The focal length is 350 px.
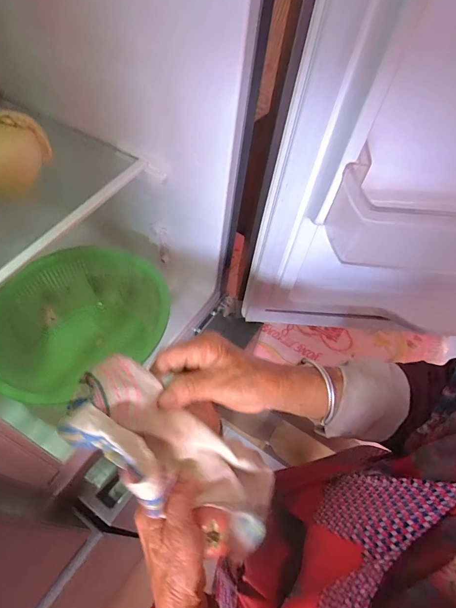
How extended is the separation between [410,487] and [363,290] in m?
0.286

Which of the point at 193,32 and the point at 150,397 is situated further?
the point at 193,32

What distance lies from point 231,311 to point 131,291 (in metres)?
0.166

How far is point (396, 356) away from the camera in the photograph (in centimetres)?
89.0

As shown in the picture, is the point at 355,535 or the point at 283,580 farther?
the point at 283,580

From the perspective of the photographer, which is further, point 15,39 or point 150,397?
point 15,39

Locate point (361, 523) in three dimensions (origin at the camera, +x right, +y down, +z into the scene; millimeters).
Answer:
(93, 161, 241)

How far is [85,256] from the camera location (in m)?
0.476

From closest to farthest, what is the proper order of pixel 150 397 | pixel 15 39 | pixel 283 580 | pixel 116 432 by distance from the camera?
pixel 116 432
pixel 150 397
pixel 283 580
pixel 15 39

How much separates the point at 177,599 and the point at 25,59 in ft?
1.901

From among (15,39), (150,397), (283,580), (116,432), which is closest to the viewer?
(116,432)

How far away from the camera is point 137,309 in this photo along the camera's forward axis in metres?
0.473

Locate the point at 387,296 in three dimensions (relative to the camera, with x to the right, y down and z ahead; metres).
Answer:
(0.199, 0.003, 0.497)

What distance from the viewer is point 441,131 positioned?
0.372 metres

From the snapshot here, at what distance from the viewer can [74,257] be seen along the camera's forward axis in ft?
1.551

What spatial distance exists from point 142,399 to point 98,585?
3.624ft

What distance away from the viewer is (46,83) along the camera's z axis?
0.437 metres

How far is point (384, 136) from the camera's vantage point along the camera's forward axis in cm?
36.8

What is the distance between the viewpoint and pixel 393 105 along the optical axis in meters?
0.354

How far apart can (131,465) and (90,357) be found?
26.3 centimetres

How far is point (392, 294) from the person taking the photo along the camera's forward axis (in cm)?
49.4

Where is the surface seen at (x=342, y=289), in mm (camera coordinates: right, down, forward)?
(142, -8, 494)

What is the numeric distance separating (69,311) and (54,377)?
4.39 inches
